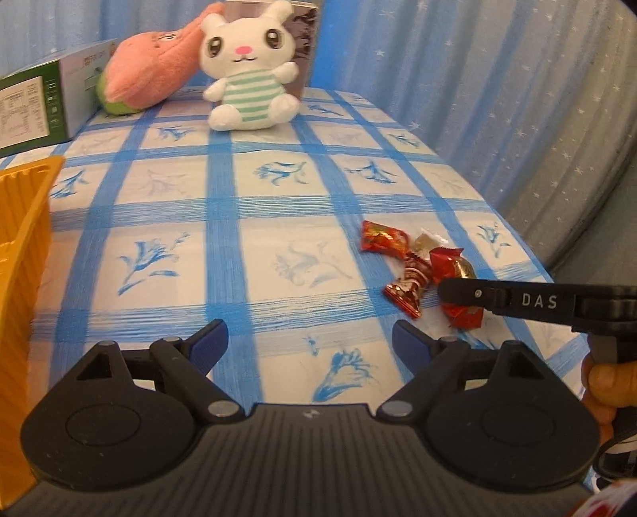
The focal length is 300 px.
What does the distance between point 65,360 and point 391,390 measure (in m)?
0.21

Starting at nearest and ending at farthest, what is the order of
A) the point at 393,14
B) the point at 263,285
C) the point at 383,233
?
the point at 263,285, the point at 383,233, the point at 393,14

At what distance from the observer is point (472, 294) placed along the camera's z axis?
17.3 centimetres

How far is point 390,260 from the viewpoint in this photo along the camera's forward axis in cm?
24.8

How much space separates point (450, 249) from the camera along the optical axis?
21.5cm

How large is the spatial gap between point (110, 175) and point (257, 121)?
0.19m

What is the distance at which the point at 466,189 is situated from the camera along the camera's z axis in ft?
1.22

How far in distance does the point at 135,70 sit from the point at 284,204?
309mm

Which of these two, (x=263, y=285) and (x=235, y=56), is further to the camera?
(x=235, y=56)

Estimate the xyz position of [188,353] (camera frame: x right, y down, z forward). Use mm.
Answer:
(-44, 37, 97)

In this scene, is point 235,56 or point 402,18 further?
point 402,18

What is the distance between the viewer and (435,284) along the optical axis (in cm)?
22.9

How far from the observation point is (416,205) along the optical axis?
1.027 feet

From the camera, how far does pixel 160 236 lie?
220 millimetres

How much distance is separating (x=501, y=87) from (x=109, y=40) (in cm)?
93.0

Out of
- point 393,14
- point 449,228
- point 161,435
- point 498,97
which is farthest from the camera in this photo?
point 498,97

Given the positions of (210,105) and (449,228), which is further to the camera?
(210,105)

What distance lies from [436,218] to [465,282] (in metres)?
0.14

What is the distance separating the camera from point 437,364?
0.08 metres

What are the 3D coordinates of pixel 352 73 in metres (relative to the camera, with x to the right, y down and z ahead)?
(0.099, -0.419, 0.605)

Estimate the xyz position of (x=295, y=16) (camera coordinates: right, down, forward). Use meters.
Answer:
(-0.022, -0.336, 0.326)

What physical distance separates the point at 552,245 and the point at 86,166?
54.28 inches

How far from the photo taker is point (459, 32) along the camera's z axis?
488mm
